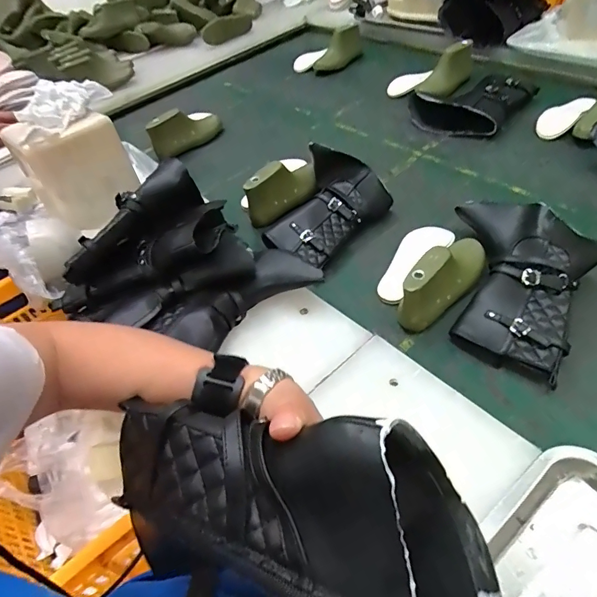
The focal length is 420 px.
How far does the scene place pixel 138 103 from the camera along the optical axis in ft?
3.51

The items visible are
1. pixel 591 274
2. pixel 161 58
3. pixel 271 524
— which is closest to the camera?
pixel 271 524

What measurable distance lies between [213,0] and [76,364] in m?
1.42

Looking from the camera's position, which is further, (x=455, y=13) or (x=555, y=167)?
(x=455, y=13)

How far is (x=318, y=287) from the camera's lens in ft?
2.10

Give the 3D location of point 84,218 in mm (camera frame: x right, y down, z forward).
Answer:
(-325, -122, 640)

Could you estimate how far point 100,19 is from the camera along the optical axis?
118.5 centimetres

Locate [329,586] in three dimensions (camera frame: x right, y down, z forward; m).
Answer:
(0.013, 0.125, 0.182)

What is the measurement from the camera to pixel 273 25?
137.7cm

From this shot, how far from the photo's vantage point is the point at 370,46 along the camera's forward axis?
3.856 feet

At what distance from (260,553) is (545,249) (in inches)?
20.28

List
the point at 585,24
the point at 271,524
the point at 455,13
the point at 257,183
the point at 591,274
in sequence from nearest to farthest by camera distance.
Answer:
the point at 271,524
the point at 591,274
the point at 257,183
the point at 585,24
the point at 455,13

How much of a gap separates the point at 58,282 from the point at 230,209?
0.29 metres

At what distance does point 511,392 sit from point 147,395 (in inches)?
15.75

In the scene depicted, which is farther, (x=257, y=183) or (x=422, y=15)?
(x=422, y=15)

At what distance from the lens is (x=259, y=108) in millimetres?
1022

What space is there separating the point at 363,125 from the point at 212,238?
645 mm

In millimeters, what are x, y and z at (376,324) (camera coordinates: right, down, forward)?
(107, 36, 579)

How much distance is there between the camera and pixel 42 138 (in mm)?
549

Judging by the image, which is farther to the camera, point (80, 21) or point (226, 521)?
point (80, 21)

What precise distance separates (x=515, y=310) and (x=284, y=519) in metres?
0.43

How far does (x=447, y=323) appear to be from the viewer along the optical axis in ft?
1.85

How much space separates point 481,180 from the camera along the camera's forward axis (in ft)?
2.51
